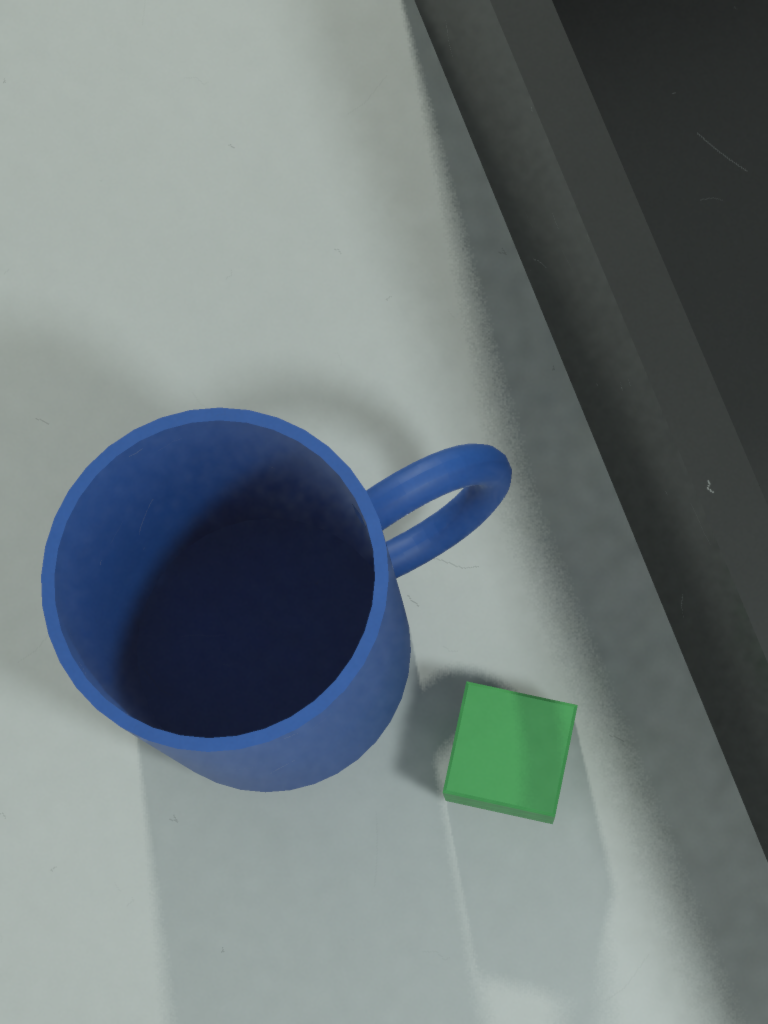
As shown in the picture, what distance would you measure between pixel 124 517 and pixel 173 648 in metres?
0.069

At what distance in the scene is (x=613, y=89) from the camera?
1.925 ft

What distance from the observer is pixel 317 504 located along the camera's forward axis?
52.8cm

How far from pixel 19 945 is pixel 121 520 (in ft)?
0.420

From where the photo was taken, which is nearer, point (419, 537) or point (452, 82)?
point (419, 537)

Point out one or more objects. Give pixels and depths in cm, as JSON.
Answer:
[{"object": "mug", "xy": [248, 590], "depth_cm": 56.1}]

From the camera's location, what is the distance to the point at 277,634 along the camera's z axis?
1.829ft

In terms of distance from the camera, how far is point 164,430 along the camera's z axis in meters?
0.463

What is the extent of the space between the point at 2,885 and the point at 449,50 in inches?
10.16

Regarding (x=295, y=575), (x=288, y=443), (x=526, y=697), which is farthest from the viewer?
(x=295, y=575)

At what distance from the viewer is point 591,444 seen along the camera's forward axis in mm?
568

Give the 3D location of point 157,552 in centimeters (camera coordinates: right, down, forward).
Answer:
(-6.0, 1.1, 54.5)

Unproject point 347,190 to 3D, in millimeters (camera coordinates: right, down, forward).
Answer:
(-10, -92, 588)

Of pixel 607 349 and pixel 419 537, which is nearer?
pixel 607 349

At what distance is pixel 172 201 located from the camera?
23.25 inches

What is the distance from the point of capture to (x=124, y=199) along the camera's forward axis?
0.592m

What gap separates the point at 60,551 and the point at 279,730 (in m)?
0.065

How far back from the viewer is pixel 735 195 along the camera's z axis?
1.896ft
